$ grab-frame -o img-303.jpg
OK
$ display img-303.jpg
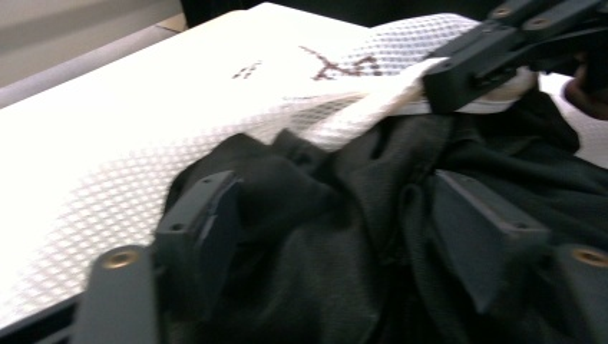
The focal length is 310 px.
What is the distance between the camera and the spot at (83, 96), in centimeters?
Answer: 32.2 cm
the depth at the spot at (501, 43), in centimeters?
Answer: 13.3 cm
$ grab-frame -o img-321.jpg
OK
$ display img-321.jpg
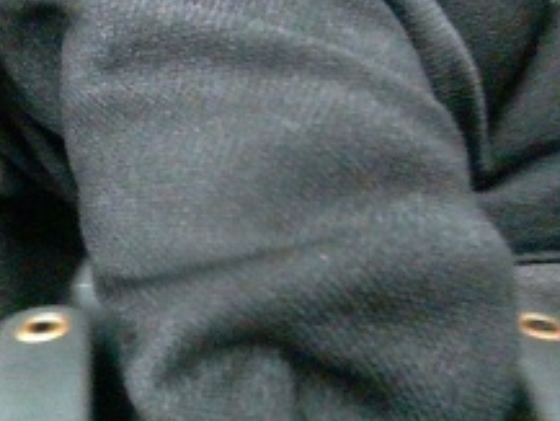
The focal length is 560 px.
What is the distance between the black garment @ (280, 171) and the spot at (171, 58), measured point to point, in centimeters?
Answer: 2.2 cm
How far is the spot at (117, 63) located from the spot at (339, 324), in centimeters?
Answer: 4.5 cm
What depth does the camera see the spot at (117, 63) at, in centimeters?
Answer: 7.5 cm
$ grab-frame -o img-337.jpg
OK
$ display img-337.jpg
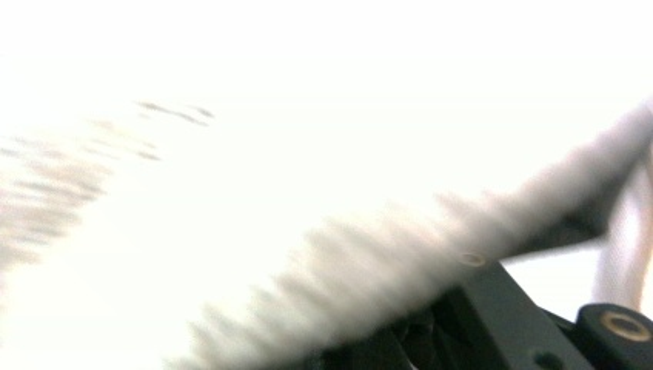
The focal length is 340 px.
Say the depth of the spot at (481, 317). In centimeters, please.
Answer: 5.8 cm
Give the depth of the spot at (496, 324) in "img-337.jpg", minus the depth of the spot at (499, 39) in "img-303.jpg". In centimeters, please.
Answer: -7.6 cm
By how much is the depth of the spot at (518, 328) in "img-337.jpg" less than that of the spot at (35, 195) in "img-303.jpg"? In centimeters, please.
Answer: 18.1 cm
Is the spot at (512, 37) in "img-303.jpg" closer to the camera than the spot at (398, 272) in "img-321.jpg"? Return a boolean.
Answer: False
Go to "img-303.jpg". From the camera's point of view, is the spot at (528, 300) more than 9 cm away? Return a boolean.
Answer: False
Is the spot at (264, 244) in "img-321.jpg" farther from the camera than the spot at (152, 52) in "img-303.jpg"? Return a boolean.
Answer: False
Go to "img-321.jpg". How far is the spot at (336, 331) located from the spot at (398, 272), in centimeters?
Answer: 0.9 cm
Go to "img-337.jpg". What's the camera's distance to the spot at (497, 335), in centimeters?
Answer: 5.4 cm
